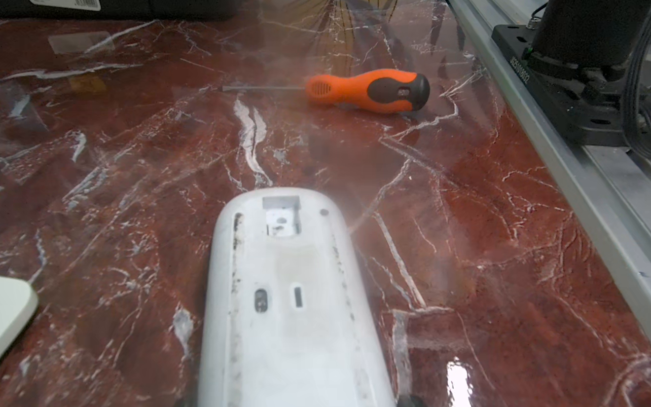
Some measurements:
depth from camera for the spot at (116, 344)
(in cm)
11.3

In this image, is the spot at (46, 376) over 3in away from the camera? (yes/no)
Yes

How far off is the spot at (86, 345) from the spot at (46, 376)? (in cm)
1.4

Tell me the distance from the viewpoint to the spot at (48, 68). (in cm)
28.7

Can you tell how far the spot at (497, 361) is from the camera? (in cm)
11.9

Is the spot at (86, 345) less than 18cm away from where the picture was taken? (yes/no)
Yes

